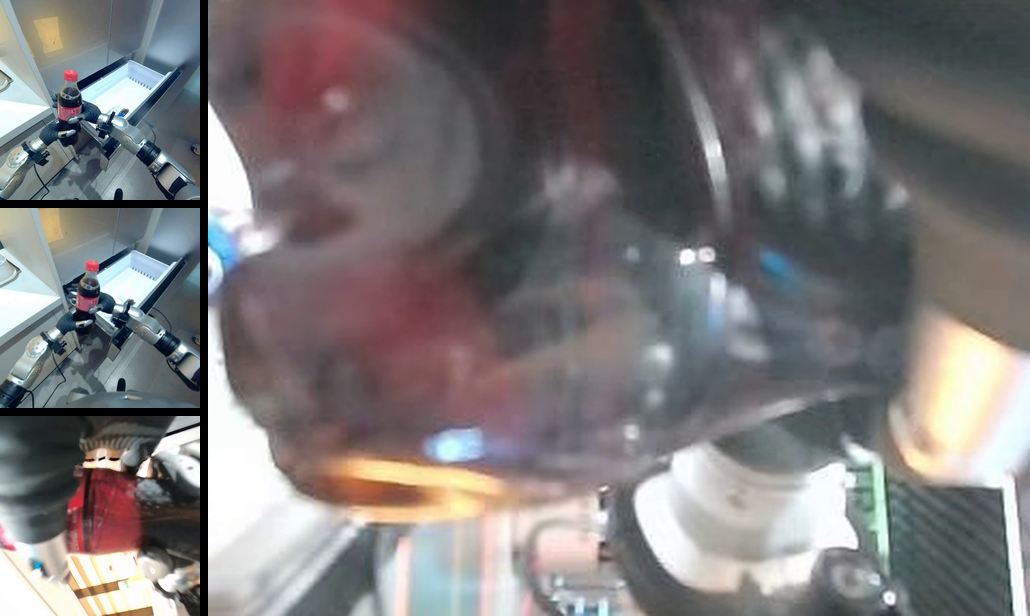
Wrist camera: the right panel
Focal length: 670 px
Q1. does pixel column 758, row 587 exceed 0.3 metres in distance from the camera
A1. no

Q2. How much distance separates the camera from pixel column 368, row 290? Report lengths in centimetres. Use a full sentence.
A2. The distance from the camera to pixel column 368, row 290 is 7.4 centimetres.

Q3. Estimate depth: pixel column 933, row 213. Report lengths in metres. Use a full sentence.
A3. Measured from the camera, pixel column 933, row 213 is 0.065 metres away.

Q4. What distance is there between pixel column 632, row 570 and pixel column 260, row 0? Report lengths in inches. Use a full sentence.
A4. The segment joining pixel column 632, row 570 and pixel column 260, row 0 has a length of 5.4 inches.

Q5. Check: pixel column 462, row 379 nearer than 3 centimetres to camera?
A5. no

